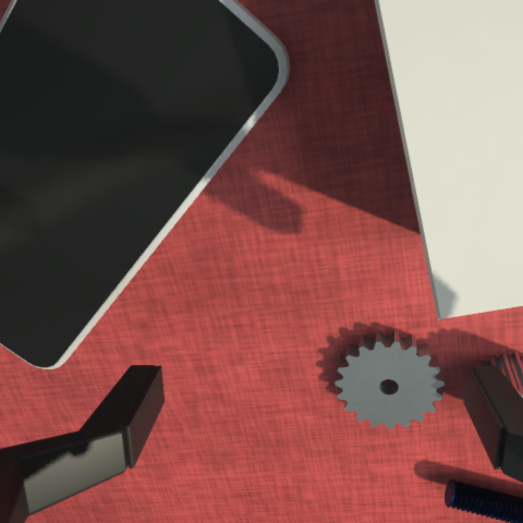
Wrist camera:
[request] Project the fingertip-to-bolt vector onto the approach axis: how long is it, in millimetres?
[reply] Around 49 mm to go.
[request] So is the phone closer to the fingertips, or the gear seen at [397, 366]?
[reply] I'd say the gear.
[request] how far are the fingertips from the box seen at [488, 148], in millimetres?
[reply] It measures 66 mm.
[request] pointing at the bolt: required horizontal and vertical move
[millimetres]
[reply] You'd go 70 mm to the right and 77 mm down.
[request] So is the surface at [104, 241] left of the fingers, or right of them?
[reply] It's left for the surface at [104, 241].
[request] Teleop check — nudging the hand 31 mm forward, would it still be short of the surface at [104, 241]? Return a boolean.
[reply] True
